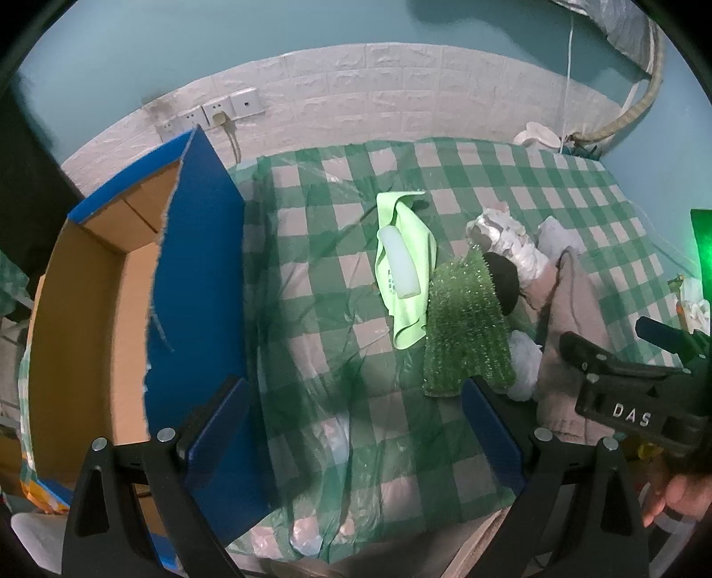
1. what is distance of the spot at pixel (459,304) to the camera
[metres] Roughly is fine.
0.19 metres.
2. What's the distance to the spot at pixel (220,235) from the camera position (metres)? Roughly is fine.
0.20 metres.
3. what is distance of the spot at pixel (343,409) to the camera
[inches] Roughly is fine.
8 inches.
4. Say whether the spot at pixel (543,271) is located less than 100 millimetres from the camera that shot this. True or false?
False.
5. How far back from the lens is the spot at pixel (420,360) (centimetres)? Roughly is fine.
22 centimetres.
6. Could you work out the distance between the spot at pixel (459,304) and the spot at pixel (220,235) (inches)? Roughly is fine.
8 inches.
